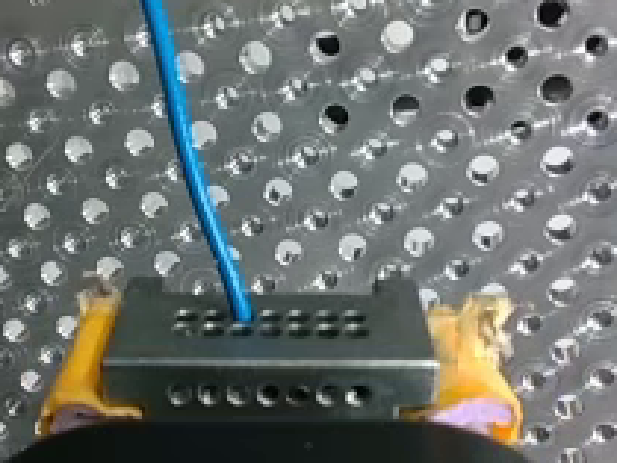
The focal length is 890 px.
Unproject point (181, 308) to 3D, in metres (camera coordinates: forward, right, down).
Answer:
(0.120, -0.017, 0.010)

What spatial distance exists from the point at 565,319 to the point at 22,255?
180 millimetres

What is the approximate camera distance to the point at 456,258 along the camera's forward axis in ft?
0.949

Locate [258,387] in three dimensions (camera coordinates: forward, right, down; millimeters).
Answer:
(109, -6, 19)

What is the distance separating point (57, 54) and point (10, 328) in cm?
9.7

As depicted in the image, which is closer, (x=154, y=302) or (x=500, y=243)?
(x=154, y=302)

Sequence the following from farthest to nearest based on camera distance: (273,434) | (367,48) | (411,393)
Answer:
(367,48) > (411,393) > (273,434)

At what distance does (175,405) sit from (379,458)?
3.6 centimetres

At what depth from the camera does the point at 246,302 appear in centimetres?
11.9

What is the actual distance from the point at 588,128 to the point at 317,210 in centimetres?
8.4

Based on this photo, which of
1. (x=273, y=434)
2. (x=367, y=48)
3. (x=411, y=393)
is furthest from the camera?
(x=367, y=48)

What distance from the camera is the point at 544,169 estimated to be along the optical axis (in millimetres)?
275

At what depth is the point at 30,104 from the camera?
272 mm

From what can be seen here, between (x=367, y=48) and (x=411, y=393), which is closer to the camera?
(x=411, y=393)

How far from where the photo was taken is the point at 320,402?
0.358 ft

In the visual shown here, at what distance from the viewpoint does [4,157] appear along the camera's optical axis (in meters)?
0.279

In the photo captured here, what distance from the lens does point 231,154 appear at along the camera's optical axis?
0.899 ft

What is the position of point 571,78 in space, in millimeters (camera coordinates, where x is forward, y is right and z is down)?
(264, 76, -44)

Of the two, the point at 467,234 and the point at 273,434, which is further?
the point at 467,234

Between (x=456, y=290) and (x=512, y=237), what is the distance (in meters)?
0.025

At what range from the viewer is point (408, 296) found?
0.404ft

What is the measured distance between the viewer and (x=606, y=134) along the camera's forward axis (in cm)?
26.9

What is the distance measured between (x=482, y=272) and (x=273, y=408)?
0.191 m
